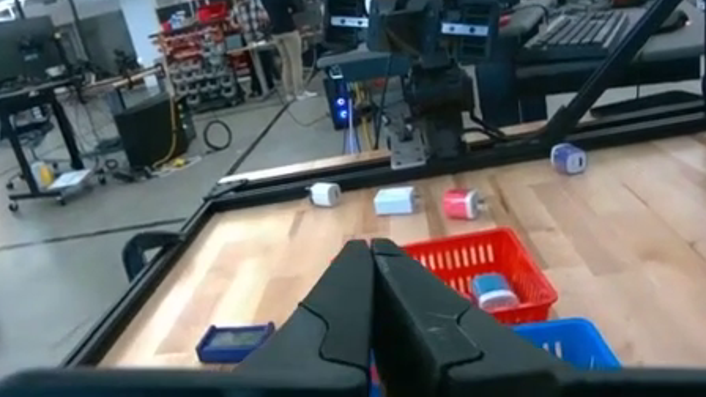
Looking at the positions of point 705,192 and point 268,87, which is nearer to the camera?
point 705,192

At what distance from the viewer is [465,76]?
69.7 centimetres

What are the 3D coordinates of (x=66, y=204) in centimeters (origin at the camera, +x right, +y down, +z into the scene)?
(-221.8, 4.5, 381.9)

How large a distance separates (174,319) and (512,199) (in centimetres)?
40.8

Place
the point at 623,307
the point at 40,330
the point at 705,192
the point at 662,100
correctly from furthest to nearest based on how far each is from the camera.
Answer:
the point at 40,330
the point at 662,100
the point at 705,192
the point at 623,307

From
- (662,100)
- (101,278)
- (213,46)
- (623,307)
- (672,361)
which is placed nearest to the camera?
(672,361)

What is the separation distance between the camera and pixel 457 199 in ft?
1.970

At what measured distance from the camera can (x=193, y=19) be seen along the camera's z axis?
4871 millimetres

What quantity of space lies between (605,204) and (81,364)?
0.550 metres

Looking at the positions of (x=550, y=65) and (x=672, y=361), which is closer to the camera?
(x=672, y=361)

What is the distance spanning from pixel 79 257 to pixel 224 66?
275.8 centimetres

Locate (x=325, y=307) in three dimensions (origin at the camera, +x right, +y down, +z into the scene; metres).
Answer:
(-0.004, 0.016, 0.074)

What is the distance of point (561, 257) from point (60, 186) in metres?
4.124

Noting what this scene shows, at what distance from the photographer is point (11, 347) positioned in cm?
213.1

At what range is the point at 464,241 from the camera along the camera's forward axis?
1.458 feet

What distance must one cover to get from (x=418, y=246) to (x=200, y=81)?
502.0 cm

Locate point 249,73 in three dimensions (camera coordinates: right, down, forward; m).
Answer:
(-1.085, -1.312, 5.227)

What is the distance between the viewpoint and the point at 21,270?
2.837 metres

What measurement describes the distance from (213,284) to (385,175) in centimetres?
29.8

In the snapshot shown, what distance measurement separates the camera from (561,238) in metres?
0.520

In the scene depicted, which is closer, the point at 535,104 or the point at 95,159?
the point at 535,104

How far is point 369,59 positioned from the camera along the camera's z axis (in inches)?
42.24

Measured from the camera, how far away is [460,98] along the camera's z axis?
70.4 cm
